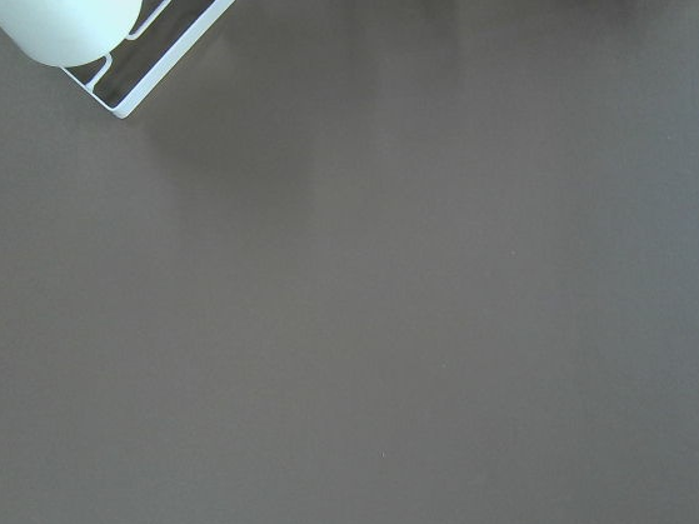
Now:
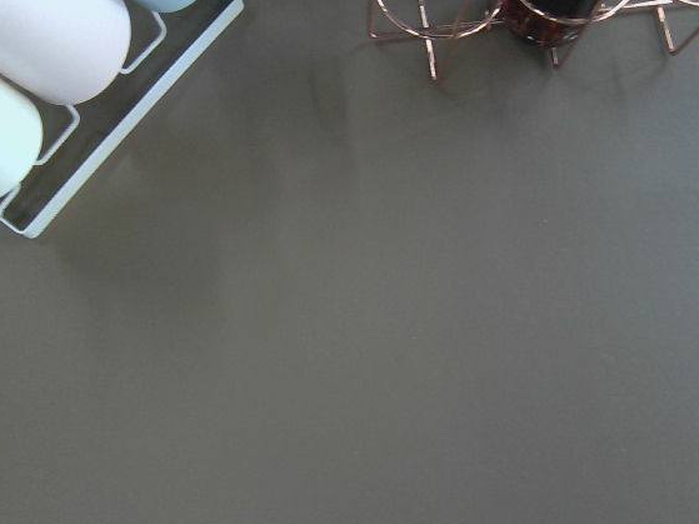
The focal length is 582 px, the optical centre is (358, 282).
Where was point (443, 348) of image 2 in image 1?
[539, 264]
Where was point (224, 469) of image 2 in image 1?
[302, 367]
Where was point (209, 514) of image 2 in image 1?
[284, 410]
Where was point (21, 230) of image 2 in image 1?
[112, 108]
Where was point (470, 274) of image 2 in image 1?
[577, 188]
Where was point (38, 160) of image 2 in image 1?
[130, 34]
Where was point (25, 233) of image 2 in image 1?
[115, 111]
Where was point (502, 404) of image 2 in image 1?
[598, 328]
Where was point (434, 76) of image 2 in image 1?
out of view
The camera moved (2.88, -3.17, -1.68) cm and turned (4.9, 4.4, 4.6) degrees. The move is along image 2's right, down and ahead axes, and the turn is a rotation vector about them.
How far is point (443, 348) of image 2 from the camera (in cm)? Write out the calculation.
Match in image 1: (539, 264)
Lens distortion: small
Corrected for the turn = (539, 264) rotated by (-4.9, -4.4, -4.6) degrees = (491, 301)
Disparity in x = 491 - 443 = 48 px
Pixels from centre = 491 - 358 = 133 px
Depth = (focal length * move right - pixels from centre * move ahead) / disparity = (582 * 2.88 - 133 * (-1.68)) / 48 = (1676.16 - (-223.44)) / 48 = 1899.6 / 48 = 39.6 cm
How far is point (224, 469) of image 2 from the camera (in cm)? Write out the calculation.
Match in image 1: (302, 367)
Lens distortion: small
Corrected for the turn = (302, 367) rotated by (-4.9, -4.4, -4.6) degrees = (264, 426)
Disparity in y = 426 - 469 = -43 px
Pixels from centre = 426 - 282 = 144 px
Depth = (focal length * move down - pixels from centre * move ahead) / disparity = (582 * (-3.17) - 144 * (-1.68)) / (-43) = (-1844.94 - (-241.92)) / (-43) = -1603.02 / (-43) = 37.3 cm
